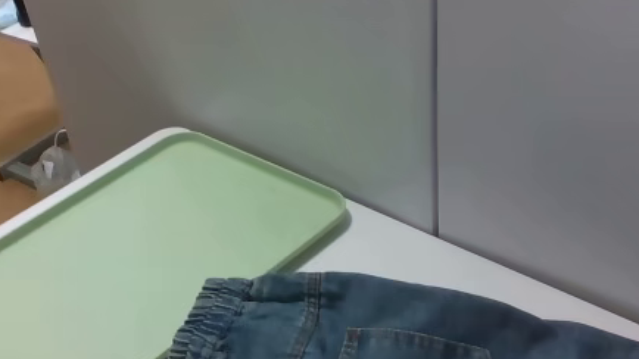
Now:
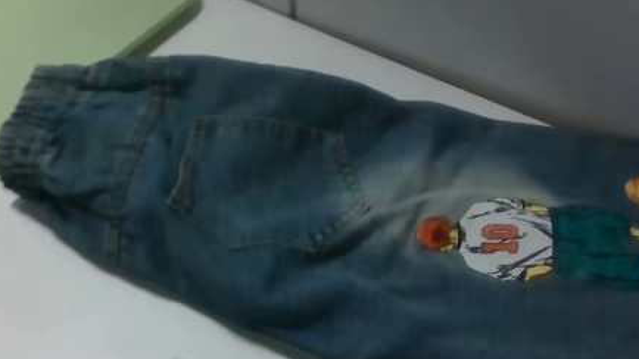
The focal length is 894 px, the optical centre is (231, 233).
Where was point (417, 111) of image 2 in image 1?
[561, 330]
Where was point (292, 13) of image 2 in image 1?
[434, 231]
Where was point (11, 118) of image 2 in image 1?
[184, 325]
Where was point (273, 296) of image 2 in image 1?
out of view
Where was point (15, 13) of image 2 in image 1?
[185, 226]
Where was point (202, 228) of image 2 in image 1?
out of view
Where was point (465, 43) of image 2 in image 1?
[606, 268]
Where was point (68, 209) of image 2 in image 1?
out of view
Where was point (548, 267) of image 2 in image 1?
out of view
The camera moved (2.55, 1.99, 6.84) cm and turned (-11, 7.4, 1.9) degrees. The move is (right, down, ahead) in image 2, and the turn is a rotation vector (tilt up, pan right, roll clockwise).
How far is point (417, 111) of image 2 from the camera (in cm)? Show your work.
In image 1: (561, 330)
Lens distortion: small
With the camera's turn undone = (561, 330) rotated by (11, -7.4, -1.9) degrees = (435, 148)
Shift in y = 148 - 111 = 37 px
Pixels from centre = 148 - 233 = -85 px
Depth = (focal length * move down - pixels from centre * move ahead) / shift = (894 * 1.99 - (-85) * 6.84) / 37 = (1779.06 - (-581.4)) / 37 = 2360.46 / 37 = 63.8 cm
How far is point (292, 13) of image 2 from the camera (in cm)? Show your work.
In image 1: (434, 231)
Lens distortion: small
With the camera's turn undone = (434, 231) rotated by (11, -7.4, -1.9) degrees = (315, 54)
Shift in y = 54 - 13 = 41 px
Pixels from centre = 54 - 233 = -179 px
Depth = (focal length * move down - pixels from centre * move ahead) / shift = (894 * 1.99 - (-179) * 6.84) / 41 = (1779.06 - (-1224.36)) / 41 = 3003.42 / 41 = 73.3 cm
